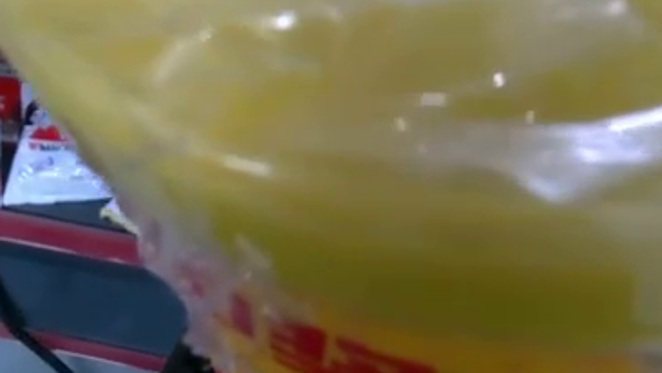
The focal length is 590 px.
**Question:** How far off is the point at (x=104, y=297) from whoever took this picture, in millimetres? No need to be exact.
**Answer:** Around 1086 millimetres

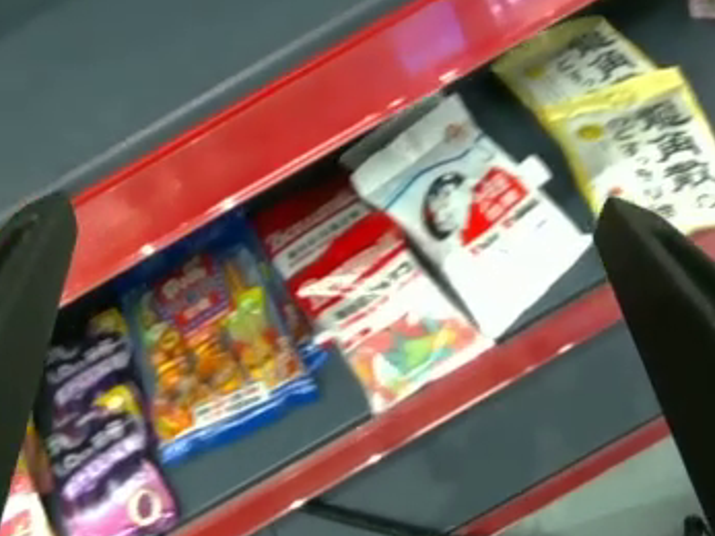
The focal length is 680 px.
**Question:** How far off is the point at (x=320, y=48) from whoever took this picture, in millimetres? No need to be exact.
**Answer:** Around 292 millimetres

